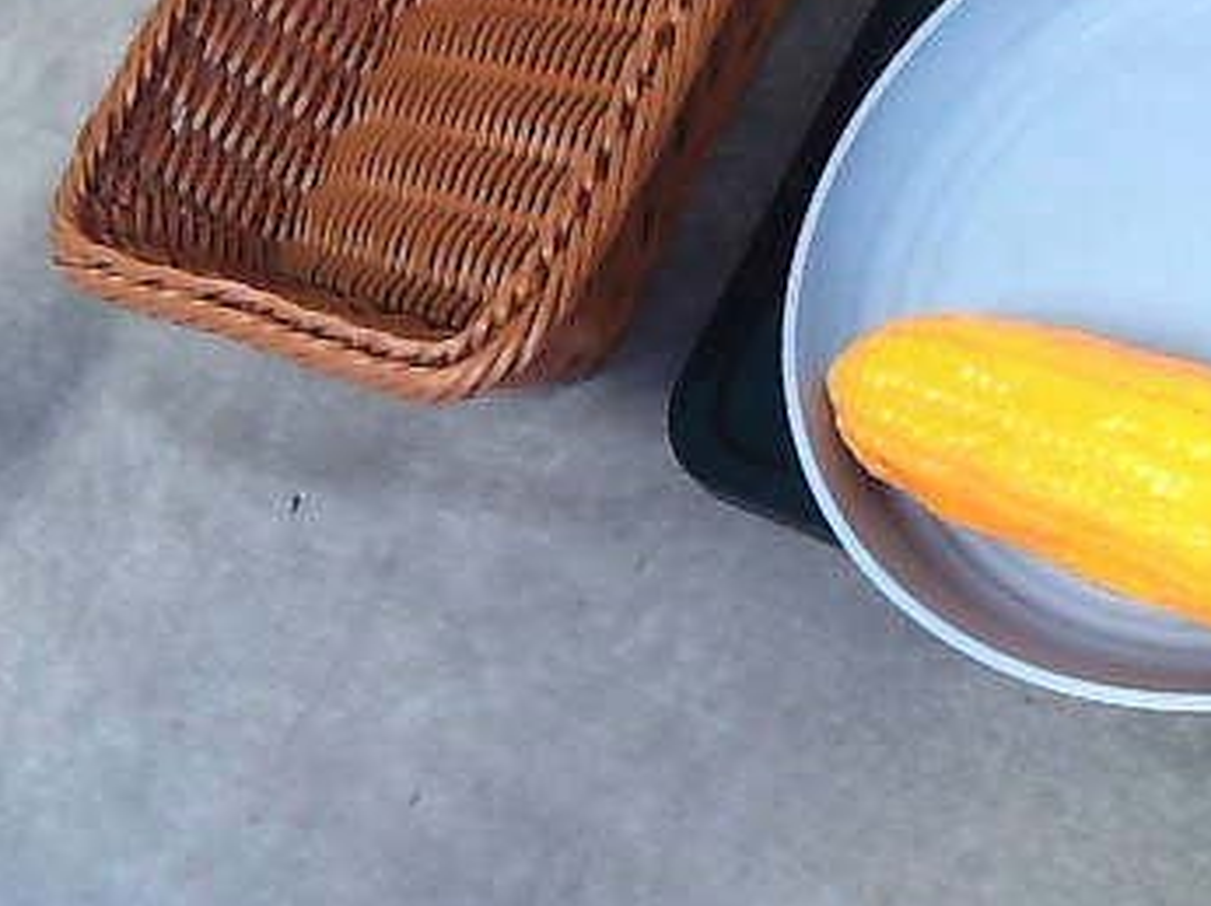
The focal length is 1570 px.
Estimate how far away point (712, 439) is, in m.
0.390
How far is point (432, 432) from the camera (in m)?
0.443
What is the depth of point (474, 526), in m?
0.424
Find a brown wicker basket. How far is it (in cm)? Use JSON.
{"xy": [411, 190], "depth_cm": 47.0}
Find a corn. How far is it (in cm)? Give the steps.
Location: (1202, 494)
Endpoints: (1104, 585), (1187, 362)
Span in the image = sqrt((1187 - 1104)^2 + (585 - 362)^2) = 238 px
Physical span: about 4.5 cm
Depth = focal length * physical span / span in the image = 1570 * 4.5 / 238 = 29.7 cm
